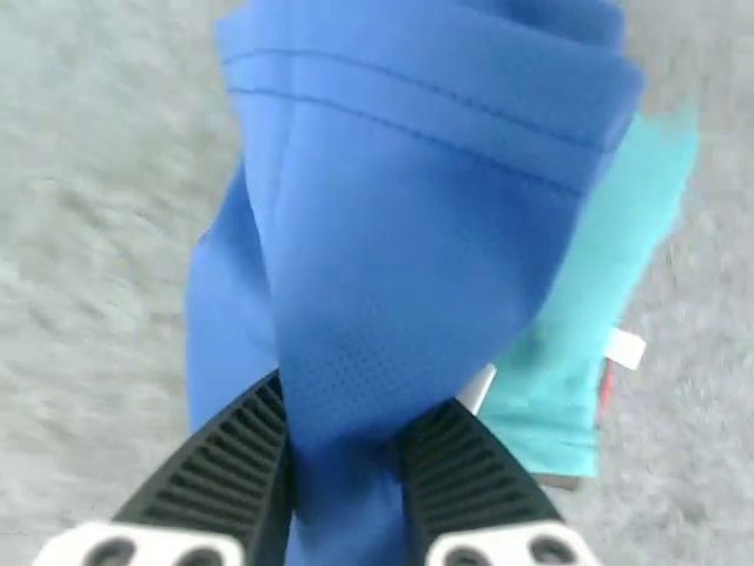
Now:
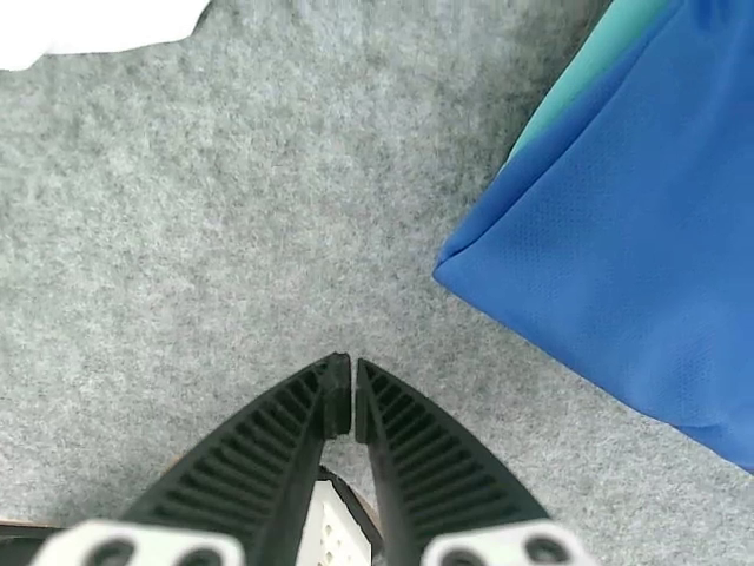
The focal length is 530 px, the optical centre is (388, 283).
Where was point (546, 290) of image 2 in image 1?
hidden
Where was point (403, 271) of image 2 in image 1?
hidden
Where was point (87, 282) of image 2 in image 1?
out of view
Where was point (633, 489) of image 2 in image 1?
out of view
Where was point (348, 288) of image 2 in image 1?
hidden
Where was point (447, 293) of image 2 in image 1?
hidden
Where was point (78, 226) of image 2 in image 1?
out of view
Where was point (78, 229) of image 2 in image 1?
out of view
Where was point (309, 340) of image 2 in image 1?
hidden
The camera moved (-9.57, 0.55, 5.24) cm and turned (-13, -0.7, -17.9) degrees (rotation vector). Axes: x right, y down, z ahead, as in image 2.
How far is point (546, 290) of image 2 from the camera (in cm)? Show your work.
Match in image 1: hidden, so can't triangulate
Depth by eye ≈ 17.0 cm
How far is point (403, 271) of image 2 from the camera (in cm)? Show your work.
Match in image 1: hidden, so can't triangulate
Depth by eye ≈ 22.5 cm
